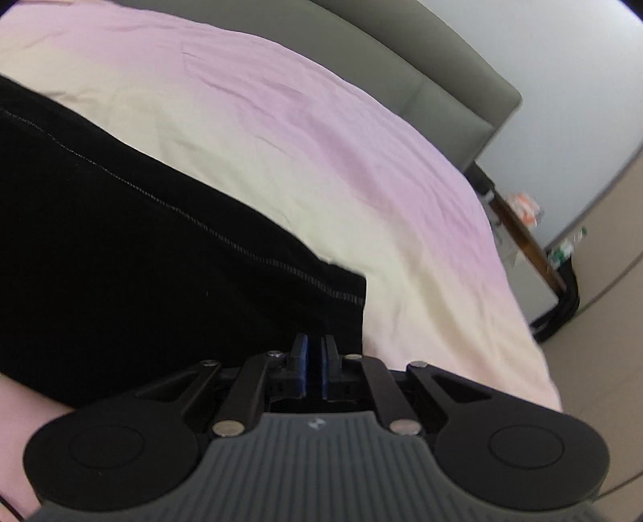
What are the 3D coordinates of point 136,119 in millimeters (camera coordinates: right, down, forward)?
(-177, -143, 217)

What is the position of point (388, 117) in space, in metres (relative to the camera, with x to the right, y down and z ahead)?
(0.126, -0.288, 0.506)

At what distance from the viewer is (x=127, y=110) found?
21.7cm

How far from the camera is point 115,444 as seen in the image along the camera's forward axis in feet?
0.14

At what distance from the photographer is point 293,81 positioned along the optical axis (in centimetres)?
42.1

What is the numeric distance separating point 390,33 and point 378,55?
0.09 meters

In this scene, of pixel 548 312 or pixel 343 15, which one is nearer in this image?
pixel 343 15

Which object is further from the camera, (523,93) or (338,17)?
(523,93)

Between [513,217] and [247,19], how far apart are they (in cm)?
103.8

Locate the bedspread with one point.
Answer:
(361, 140)

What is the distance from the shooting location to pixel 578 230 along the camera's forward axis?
109.1 cm

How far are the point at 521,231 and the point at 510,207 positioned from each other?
0.10 m

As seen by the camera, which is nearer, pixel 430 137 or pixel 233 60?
pixel 233 60

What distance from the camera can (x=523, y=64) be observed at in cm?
73.0

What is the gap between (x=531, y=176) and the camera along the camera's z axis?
1.02 metres

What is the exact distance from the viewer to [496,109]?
2.509ft

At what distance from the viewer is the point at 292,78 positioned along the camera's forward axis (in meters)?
0.42

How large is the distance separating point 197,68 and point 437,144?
0.74 metres
